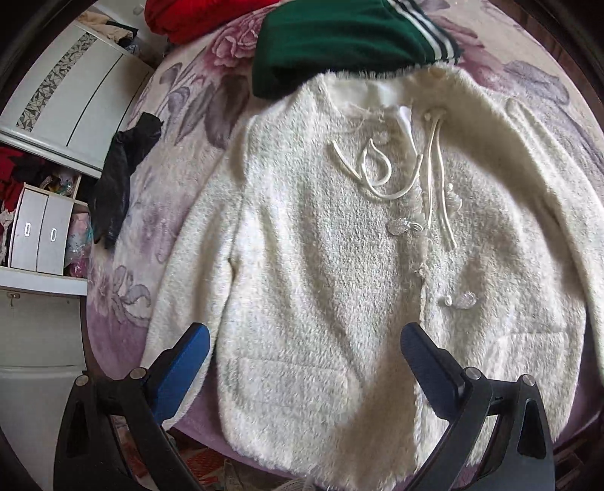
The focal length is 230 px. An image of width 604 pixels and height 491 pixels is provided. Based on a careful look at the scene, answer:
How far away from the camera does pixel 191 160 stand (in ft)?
1.303

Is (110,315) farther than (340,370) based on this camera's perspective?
Yes

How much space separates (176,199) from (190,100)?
0.326 meters

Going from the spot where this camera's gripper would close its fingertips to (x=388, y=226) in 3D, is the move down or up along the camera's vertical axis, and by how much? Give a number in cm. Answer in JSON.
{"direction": "up", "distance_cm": 6.9}

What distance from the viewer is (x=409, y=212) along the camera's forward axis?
0.230 m

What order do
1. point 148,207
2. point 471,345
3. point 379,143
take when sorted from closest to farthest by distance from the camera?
1. point 471,345
2. point 379,143
3. point 148,207

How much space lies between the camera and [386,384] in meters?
0.207

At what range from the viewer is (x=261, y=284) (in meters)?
0.281

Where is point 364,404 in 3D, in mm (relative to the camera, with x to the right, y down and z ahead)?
(68, 162, 211)

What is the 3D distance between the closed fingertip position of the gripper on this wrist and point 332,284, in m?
0.126

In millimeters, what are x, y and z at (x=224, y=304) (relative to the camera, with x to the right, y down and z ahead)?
(-102, 61, 282)

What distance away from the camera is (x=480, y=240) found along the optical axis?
202mm

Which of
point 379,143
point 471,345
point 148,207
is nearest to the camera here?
point 471,345

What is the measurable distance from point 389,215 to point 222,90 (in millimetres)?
481

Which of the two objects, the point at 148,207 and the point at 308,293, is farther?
the point at 148,207

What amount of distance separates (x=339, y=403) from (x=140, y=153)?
0.734 meters

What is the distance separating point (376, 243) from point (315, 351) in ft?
0.454

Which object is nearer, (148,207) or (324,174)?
(324,174)

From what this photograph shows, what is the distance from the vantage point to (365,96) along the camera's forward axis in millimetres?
258

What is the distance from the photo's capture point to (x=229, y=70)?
42.6cm

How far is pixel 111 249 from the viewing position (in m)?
0.482

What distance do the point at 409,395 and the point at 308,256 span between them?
0.194 meters

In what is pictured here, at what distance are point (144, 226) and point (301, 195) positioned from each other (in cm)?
38.3

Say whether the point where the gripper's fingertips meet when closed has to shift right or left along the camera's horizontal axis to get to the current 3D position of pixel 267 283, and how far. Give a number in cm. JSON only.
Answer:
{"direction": "left", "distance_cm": 4.4}

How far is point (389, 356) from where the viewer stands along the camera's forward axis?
0.704ft

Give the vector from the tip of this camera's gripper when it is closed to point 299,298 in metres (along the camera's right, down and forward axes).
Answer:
(-0.004, 0.012, 0.133)

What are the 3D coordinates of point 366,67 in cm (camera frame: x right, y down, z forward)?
(9.3, -27.9, 24.2)
